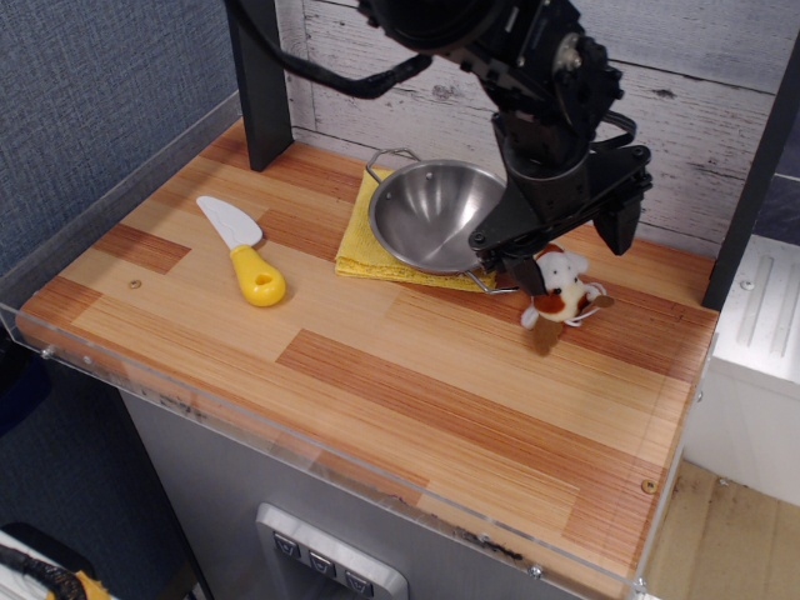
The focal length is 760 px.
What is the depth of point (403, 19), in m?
0.238
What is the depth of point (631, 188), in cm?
40.0
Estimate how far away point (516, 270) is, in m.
0.407
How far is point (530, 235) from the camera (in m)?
0.410
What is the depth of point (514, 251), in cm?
40.4
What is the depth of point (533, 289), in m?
0.433
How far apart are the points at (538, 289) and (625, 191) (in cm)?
7.3
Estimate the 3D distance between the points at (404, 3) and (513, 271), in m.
0.205
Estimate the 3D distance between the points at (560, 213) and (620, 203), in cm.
3.7
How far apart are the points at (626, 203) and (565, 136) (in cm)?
8.2
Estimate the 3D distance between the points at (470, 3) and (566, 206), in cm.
17.4
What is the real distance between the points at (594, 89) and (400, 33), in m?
0.108
